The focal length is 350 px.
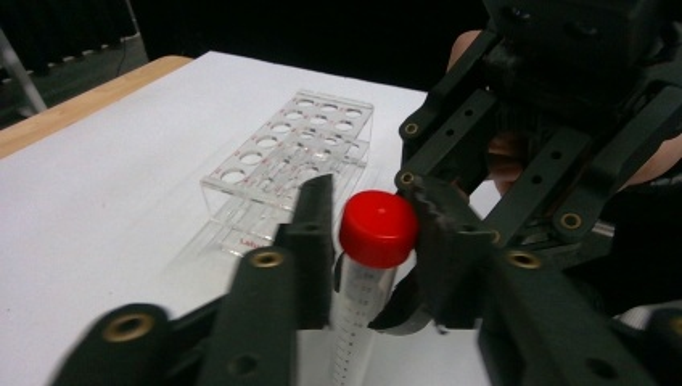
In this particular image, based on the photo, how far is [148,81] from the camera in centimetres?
54.9

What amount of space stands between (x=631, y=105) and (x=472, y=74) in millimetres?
54

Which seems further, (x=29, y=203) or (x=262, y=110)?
(x=262, y=110)

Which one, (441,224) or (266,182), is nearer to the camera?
(441,224)

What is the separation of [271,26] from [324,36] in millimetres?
189

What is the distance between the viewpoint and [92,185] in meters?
0.337

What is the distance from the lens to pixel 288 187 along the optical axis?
23.9 cm

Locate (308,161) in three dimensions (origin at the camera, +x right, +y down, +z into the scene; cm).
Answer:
(-2.5, -2.4, 26.5)

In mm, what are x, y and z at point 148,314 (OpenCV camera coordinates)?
(-34, 21, 61)

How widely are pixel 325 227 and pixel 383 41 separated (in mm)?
932

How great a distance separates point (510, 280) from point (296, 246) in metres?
0.042

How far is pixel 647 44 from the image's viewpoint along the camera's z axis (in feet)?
0.336

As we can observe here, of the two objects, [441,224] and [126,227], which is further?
[126,227]

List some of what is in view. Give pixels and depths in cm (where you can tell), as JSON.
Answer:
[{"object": "red cap", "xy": [378, 225], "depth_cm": 9.4}, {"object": "clear tube", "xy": [362, 316]}]

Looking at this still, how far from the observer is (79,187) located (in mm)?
335

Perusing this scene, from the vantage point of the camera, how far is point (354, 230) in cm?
9.4

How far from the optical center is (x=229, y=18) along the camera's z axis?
1112mm

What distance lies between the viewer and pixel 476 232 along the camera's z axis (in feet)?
0.234
